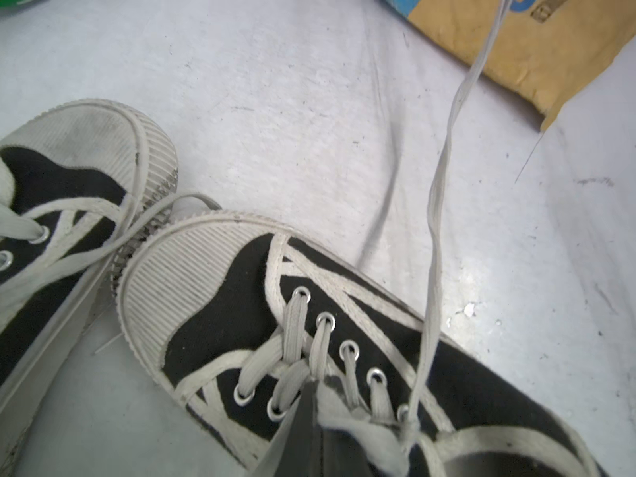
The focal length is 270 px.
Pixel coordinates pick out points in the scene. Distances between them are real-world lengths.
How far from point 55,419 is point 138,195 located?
11.2cm

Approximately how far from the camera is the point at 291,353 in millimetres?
106

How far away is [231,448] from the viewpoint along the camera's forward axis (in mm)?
97

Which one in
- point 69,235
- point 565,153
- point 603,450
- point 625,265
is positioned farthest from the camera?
point 565,153

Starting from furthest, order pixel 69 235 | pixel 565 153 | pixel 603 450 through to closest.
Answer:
pixel 565 153
pixel 603 450
pixel 69 235

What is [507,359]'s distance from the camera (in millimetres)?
155

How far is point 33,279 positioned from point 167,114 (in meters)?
0.121

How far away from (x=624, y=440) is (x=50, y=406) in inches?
11.79

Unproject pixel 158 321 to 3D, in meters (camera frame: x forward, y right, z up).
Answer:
(0.113, -0.069, -0.034)

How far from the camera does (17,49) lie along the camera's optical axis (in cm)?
18.2

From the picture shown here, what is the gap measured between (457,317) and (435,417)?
71mm

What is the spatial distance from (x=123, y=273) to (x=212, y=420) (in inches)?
2.77

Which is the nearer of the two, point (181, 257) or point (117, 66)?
point (181, 257)

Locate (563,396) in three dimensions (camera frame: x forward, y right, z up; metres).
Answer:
(0.151, 0.135, -0.082)

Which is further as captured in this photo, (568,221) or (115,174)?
(568,221)

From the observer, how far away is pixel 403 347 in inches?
4.36

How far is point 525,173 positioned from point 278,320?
19.1cm

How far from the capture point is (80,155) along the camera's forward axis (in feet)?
0.421

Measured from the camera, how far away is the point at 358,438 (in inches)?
2.68

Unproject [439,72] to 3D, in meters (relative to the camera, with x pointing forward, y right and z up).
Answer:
(0.208, 0.093, 0.118)

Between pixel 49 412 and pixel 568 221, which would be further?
pixel 568 221

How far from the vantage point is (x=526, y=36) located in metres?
0.197

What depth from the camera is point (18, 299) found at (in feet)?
0.325
